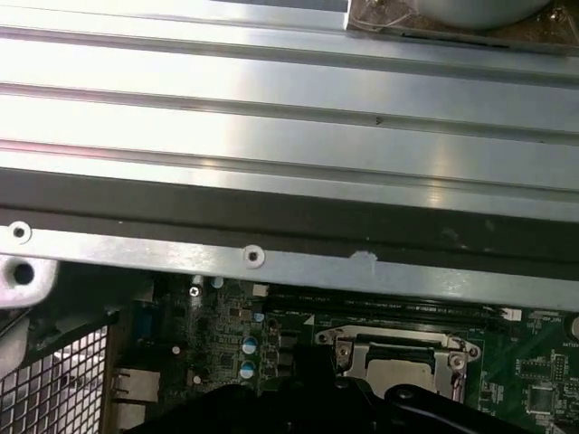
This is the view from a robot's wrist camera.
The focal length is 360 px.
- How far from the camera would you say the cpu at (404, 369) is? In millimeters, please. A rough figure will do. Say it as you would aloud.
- two hundred thirteen millimetres
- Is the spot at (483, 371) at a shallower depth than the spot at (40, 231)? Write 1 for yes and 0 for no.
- 0
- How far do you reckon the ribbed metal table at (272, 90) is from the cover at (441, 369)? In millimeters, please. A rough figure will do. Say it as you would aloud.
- two hundred eleven millimetres
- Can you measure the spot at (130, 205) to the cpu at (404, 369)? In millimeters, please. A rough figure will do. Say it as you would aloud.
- one hundred ninety-six millimetres
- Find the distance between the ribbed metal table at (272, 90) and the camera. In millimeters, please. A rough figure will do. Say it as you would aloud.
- two hundred fifty-one millimetres
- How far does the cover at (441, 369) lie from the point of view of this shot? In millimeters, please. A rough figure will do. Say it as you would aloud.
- two hundred fourteen millimetres
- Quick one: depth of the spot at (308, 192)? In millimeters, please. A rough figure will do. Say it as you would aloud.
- two hundred fifty-five millimetres
